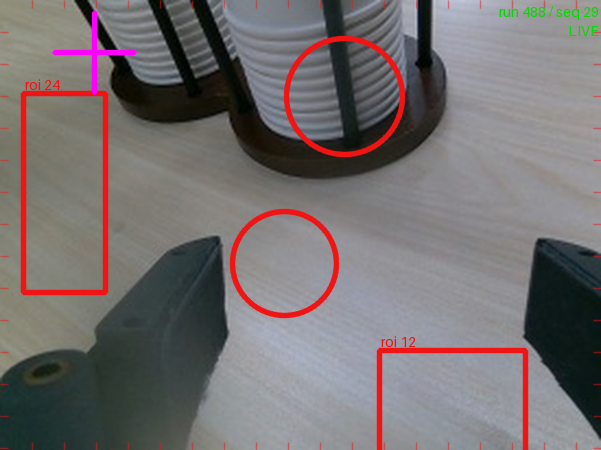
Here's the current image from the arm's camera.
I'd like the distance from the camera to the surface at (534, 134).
In this image, the depth of the surface at (534, 134) is roughly 20 cm.
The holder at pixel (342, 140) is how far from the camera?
The holder at pixel (342, 140) lies at roughly 20 cm from the camera.
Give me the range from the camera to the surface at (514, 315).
Seen from the camera, the surface at (514, 315) lies at a depth of 15 cm.
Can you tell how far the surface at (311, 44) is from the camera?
Judging by eye, the surface at (311, 44) is 17 cm from the camera.
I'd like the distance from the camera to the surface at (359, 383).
The distance from the camera to the surface at (359, 383) is 15 cm.
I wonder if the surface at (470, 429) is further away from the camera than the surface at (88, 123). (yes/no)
No
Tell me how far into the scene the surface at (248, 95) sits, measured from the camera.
From the lens, the surface at (248, 95) is about 24 cm away.
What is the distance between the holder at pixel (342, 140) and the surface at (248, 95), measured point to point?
Taking depth into account, the holder at pixel (342, 140) and the surface at (248, 95) are 6 cm apart.
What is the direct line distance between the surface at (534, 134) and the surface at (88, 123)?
Measured point to point, the surface at (534, 134) and the surface at (88, 123) are 24 cm apart.
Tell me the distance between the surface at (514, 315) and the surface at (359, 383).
The distance separating the surface at (514, 315) and the surface at (359, 383) is roughly 6 cm.
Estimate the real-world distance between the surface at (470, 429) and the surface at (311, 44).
The distance of the surface at (470, 429) from the surface at (311, 44) is about 14 cm.
